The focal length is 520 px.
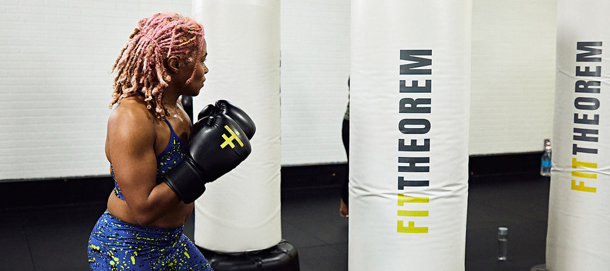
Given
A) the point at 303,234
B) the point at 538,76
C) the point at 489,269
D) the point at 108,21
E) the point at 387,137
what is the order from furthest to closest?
the point at 538,76 > the point at 108,21 > the point at 303,234 > the point at 489,269 > the point at 387,137

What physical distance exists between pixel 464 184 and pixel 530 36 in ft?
19.7

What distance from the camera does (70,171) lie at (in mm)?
5363

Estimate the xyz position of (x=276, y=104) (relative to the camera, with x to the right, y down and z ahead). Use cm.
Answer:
(-16, -18, 303)

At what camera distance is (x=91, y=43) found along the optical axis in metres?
5.30

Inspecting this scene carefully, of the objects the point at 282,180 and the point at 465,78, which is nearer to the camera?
the point at 465,78

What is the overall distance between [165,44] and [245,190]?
1341 millimetres

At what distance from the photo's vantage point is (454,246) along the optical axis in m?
2.12

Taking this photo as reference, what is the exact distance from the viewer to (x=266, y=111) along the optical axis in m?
2.95

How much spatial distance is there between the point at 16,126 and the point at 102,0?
59.0 inches

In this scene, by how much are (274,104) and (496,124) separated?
5085 millimetres

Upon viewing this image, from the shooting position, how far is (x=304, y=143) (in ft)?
20.5

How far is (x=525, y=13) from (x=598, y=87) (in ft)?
16.5

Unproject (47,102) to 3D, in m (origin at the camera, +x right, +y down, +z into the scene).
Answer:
(-2.55, -0.32, 5.20)

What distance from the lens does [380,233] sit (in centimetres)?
210

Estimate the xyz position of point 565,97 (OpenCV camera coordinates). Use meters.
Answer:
(1.40, -0.21, 2.83)

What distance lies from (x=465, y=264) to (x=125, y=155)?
283 centimetres

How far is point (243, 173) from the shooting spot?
2.90m

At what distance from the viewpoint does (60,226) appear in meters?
4.62

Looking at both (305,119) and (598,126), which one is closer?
(598,126)

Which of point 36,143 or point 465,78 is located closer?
point 465,78

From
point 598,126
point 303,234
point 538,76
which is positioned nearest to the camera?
point 598,126

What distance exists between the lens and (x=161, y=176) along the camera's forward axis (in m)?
1.73
